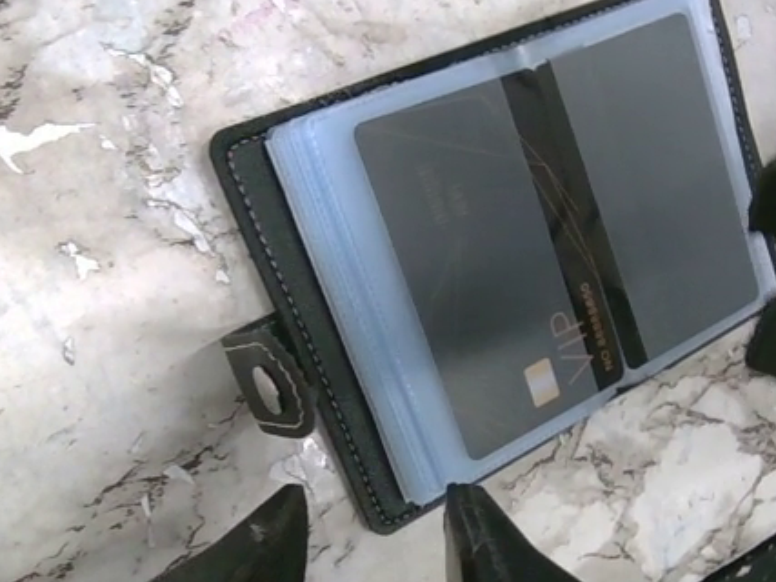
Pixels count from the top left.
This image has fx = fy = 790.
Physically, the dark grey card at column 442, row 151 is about 0.085 m in length.
